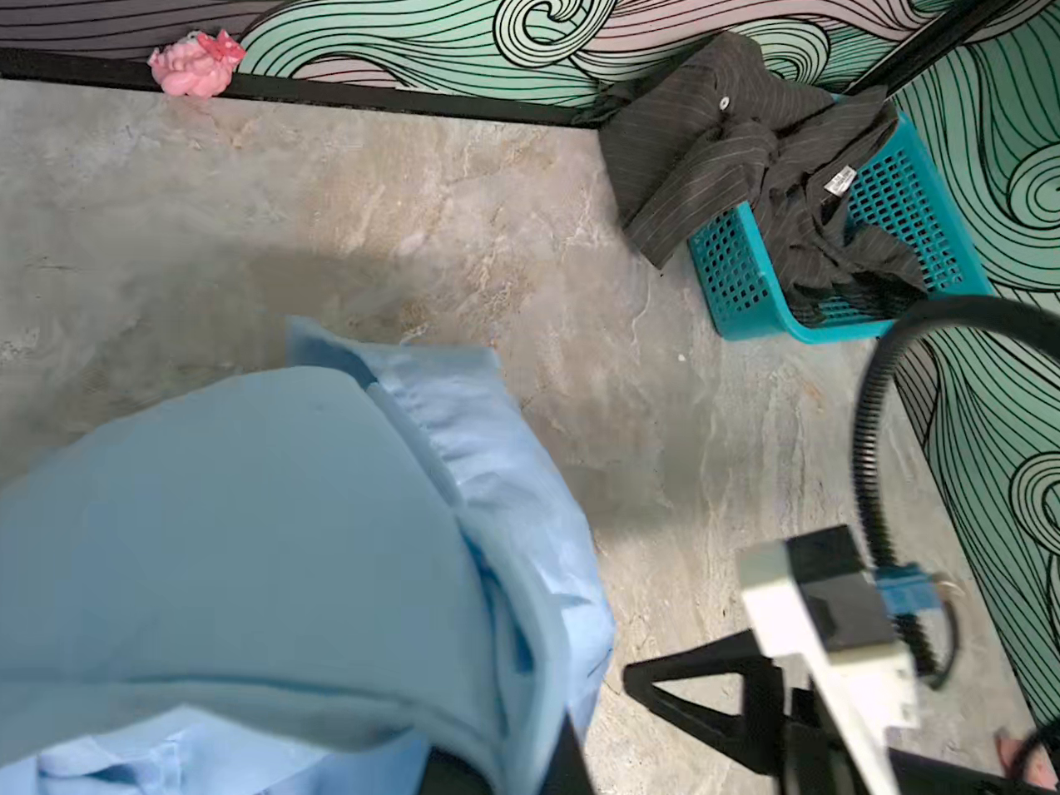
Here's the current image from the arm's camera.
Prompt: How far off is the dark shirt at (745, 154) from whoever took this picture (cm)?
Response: 50.3 cm

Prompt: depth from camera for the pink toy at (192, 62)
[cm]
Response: 41.5 cm

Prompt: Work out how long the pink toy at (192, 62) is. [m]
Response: 0.067 m

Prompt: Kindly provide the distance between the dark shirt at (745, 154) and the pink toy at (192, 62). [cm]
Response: 46.0 cm

